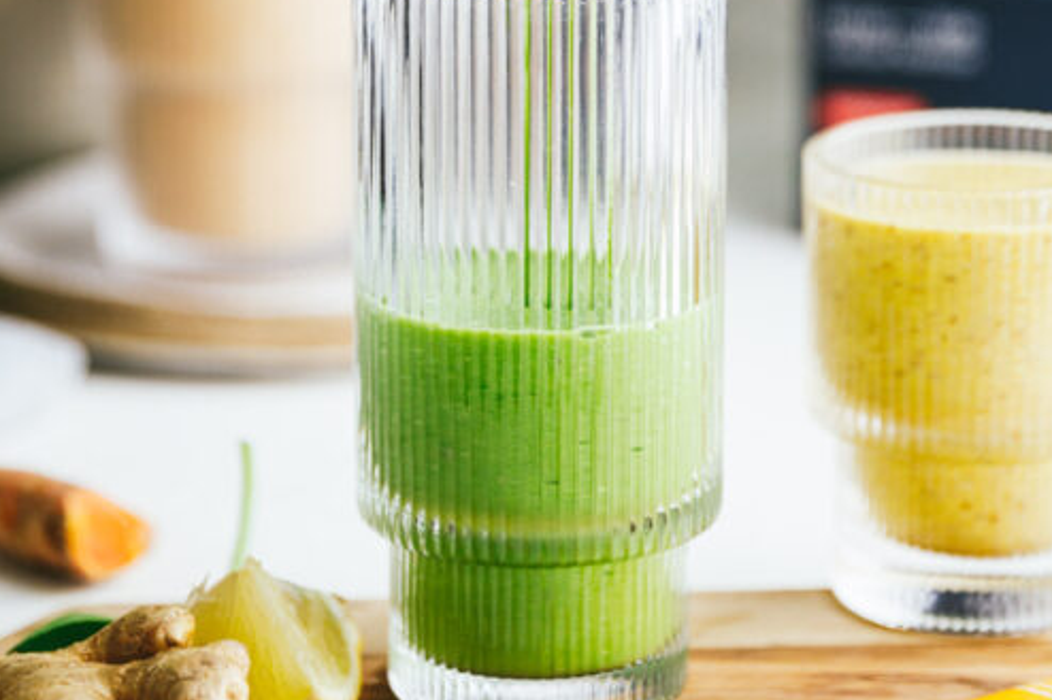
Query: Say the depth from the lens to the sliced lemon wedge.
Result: Approximately 26.9 in.
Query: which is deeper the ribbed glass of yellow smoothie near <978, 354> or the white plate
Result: The white plate, by depth.
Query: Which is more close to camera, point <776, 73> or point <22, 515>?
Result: That's point <22, 515>.
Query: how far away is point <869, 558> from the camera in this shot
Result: 29.1 in or so.
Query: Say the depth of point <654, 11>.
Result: I'd estimate 26.7 in.
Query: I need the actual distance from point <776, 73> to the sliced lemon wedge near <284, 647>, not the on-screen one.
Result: Roughly 21.5 in in a straight line.
